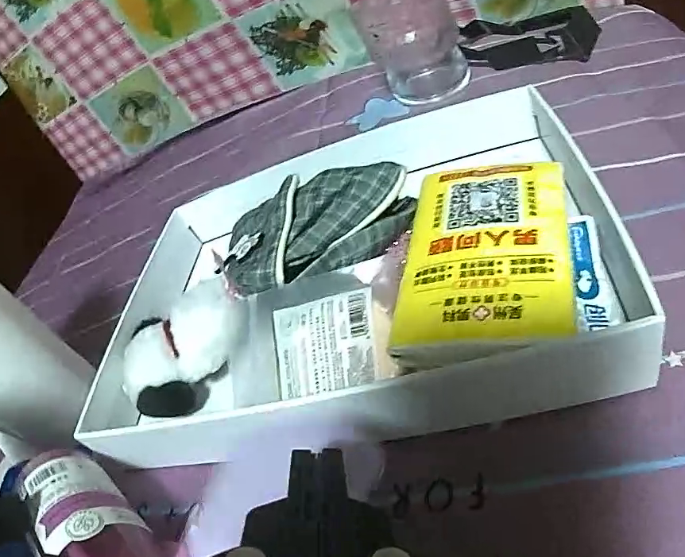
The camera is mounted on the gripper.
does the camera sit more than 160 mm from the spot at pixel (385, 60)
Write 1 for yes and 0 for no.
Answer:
1
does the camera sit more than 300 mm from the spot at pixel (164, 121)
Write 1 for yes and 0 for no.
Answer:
1
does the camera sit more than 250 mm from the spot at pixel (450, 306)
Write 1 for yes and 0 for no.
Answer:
0
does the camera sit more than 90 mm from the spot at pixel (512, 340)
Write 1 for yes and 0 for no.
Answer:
1
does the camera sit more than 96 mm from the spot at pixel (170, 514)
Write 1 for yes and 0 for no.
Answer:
1
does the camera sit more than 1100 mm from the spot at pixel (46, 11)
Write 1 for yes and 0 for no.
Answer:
0
